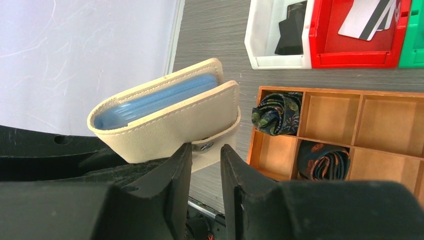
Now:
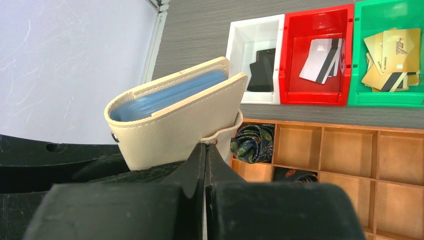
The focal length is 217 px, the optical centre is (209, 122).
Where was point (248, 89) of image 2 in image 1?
[275, 53]
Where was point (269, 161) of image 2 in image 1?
[294, 134]
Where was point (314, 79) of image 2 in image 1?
[357, 35]
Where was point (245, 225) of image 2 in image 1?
on the gripper
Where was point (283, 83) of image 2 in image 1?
[315, 43]
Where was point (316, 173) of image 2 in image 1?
[347, 149]
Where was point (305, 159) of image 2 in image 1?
[338, 132]
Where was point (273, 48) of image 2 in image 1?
[306, 1]
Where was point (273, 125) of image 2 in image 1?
[301, 93]
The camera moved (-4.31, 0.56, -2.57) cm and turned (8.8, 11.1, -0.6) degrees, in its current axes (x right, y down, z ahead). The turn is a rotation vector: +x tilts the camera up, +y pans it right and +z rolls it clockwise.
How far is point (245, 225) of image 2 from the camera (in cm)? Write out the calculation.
Same point in image 1: it moves with the camera, so can't triangulate
Estimated depth ≈ 3.0 cm
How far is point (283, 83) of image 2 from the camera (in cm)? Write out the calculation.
Same point in image 1: (315, 43)
Lens distortion: small
With the camera's turn undone = (315, 43) rotated by (-8.8, -11.1, 0.6) degrees = (264, 84)
Disparity in x = 264 − 283 = -19 px
Pixels from centre = 264 − 209 = 55 px
Depth = (focal length × move right − pixels from centre × move ahead) / disparity = (217 × (-4.31) − 55 × (-2.57)) / (-19) = (-935.27 − (-141.35)) / (-19) = -793.92 / (-19) = 41.8 cm
